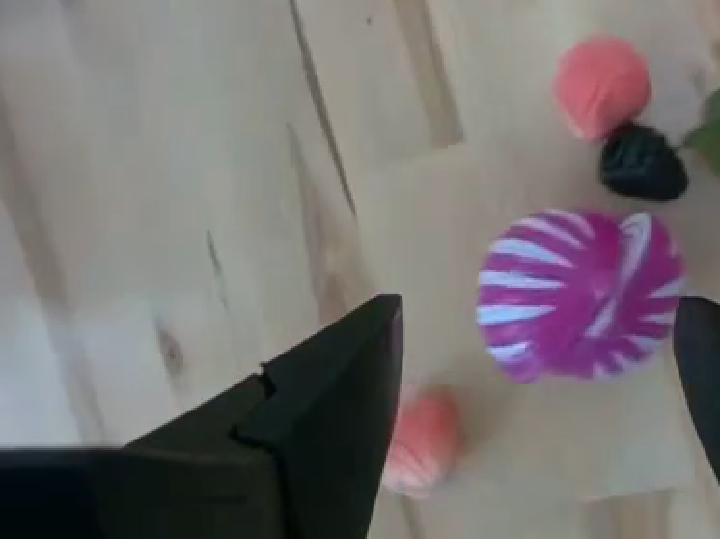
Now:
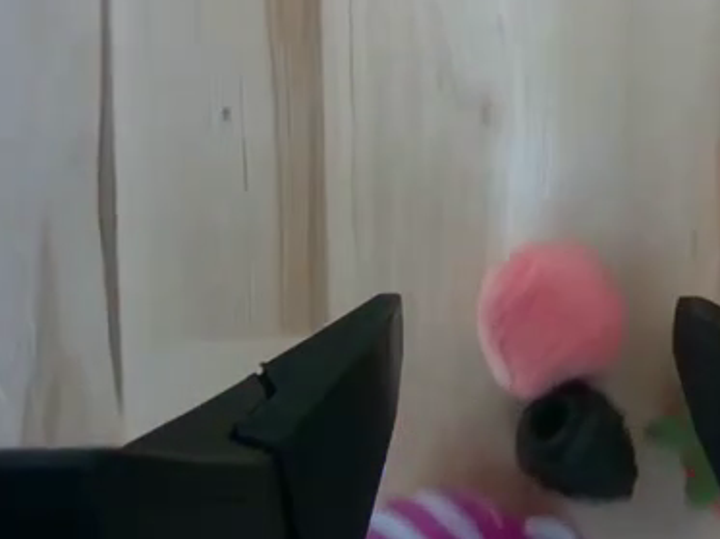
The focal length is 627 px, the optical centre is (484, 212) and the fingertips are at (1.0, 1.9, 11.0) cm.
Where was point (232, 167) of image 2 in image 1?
[381, 52]
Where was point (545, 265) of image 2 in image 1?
[588, 55]
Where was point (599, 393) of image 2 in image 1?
[643, 125]
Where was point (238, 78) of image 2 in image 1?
out of view
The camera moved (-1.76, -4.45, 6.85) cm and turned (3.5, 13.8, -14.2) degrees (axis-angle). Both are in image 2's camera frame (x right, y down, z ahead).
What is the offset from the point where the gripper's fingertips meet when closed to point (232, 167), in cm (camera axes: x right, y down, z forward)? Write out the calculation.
In image 1: (381, 52)
Lens distortion: small
Corrected for the turn = (381, 52) rotated by (-3.5, -13.8, 14.2) degrees = (262, 43)
Shift in y = 43 − 167 = -124 px
Pixels from centre = 43 − 212 = -169 px
Depth = (focal length × move down − pixels from centre × move ahead) ÷ shift = (627 × (-4.45) − (-169) × 6.85) ÷ (-124) = (-2790.15 − (-1157.65)) ÷ (-124) = -1632.5 ÷ (-124) = 13.2 cm
Right of the camera = (x − centre x) × depth ÷ focal length = (232 − 484) × 13.2 ÷ 627 = -5.3 cm
Down from the camera = (y − centre y) × depth ÷ focal length = (167 − 212) × 13.2 ÷ 627 = -0.9 cm
Offset = (right, down, depth) − fingertips = (-5.3, -0.9, 13.2) − (1.0, 1.9, 11.0) = (-6.3, -2.8, 2.2) cm
Between the fingers? no
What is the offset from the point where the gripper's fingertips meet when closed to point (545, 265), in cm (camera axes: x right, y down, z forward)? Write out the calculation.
In image 1: (588, 55)
Lens distortion: small
Corrected for the turn = (588, 55) rotated by (-3.5, -13.8, 14.2) degrees = (467, 108)
Shift in y = 108 − 265 = -157 px
Pixels from centre = 108 − 212 = -104 px
Depth = (focal length × move down − pixels from centre × move ahead) ÷ shift = (627 × (-4.45) − (-104) × 6.85) ÷ (-157) = (-2790.15 − (-712.4)) ÷ (-157) = -2077.75 ÷ (-157) = 13.2 cm
Right of the camera = (x − centre x) × depth ÷ focal length = (545 − 484) × 13.2 ÷ 627 = 1.3 cm
Down from the camera = (y − centre y) × depth ÷ focal length = (265 − 212) × 13.2 ÷ 627 = 1.1 cm
Offset = (right, down, depth) − fingertips = (1.3, 1.1, 13.2) − (1.0, 1.9, 11.0) = (0.3, -0.8, 2.2) cm
Between the fingers? no
